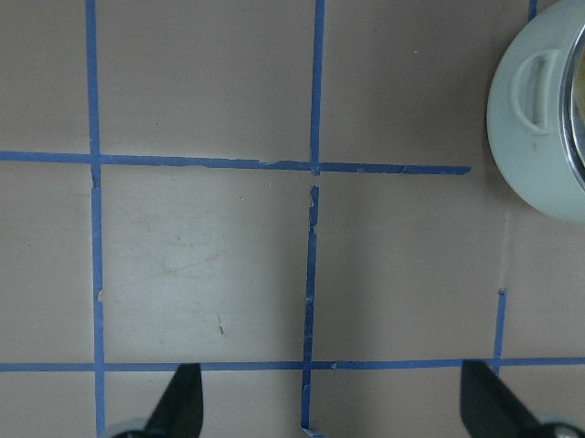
- Find the depth of pixel (495,237). No need to be exact.
- approx. 20 inches
- Give me the range from the camera to pixel (445,88). No need to be exact.
- approx. 19 inches
- At what distance from the camera does pixel (143,401) appear? No need to be exact.
- approx. 20 inches
- Between pixel (495,237) and pixel (445,88), what's the distance? No need to be exact.
- approx. 8 inches
- Pixel (384,191) and pixel (361,302): distance? No need to be exact.
- approx. 5 inches
- Can you tell how far pixel (356,297) is from the camera? No need to be exact.
- approx. 20 inches
